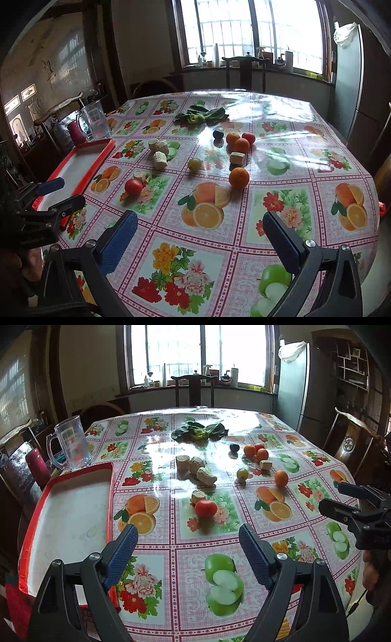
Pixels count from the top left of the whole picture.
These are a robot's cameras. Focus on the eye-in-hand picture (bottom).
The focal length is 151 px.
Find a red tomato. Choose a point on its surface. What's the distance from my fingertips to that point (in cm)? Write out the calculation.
Where the fingertips would meet: at (187, 524), depth ≈ 13.1 cm
Red tomato: at (206, 508), depth ≈ 22.5 cm
Ahead = object depth − fingertip depth = 22.5 − 13.1 = 9.4 cm
Right of the fingertips ≈ 2.8 cm
Down from the fingertips ≈ 0.0 cm
Straight-line distance = √(ahead² + right² + down²) = √(9.4² + 2.8² + 0.0²) = 9.8 cm
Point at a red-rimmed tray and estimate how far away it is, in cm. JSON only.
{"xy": [73, 510], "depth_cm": 24.4}
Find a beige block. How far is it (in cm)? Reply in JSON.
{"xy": [266, 465], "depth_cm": 32.6}
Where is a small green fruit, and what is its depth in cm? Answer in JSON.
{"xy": [242, 473], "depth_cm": 29.5}
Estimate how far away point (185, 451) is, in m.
0.40
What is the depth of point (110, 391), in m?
1.30
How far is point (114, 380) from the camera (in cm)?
122.5
